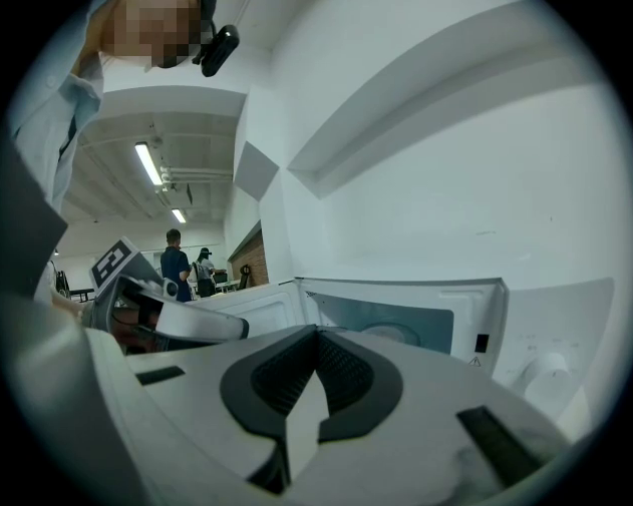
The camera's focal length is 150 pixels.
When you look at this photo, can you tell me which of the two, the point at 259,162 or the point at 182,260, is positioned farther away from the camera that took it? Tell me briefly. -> The point at 182,260, I'd say.
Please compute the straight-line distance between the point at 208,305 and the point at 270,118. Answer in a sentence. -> They're about 84.0cm apart.
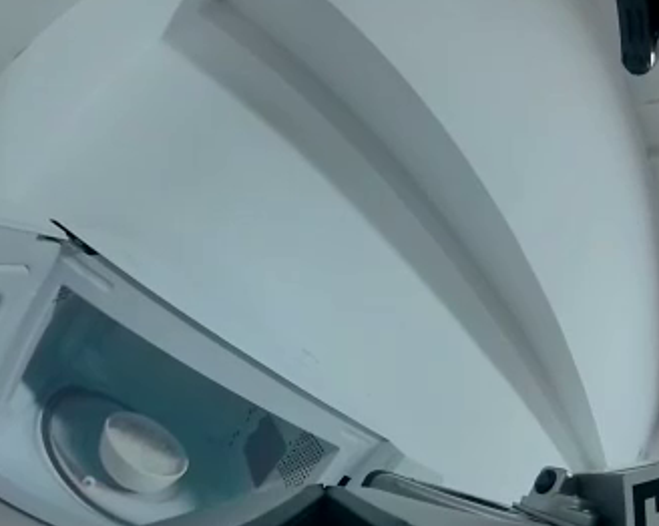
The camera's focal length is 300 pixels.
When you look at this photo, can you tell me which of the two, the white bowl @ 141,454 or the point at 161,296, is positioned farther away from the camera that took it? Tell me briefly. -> The white bowl @ 141,454, I'd say.
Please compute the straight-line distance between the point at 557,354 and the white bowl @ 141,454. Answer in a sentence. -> They're about 107.8cm apart.
